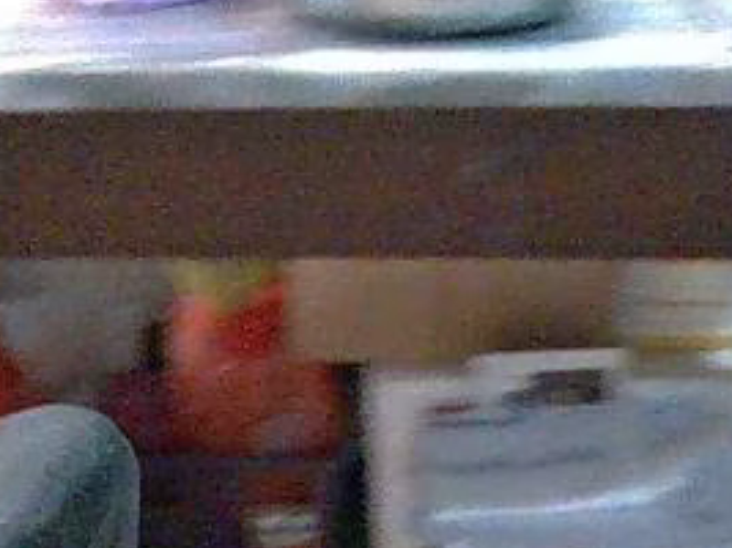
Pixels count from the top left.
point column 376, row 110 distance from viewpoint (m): 0.445
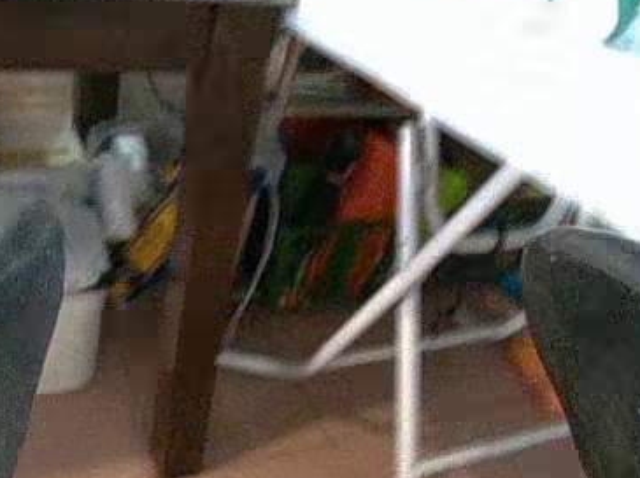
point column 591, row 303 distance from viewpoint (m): 0.090
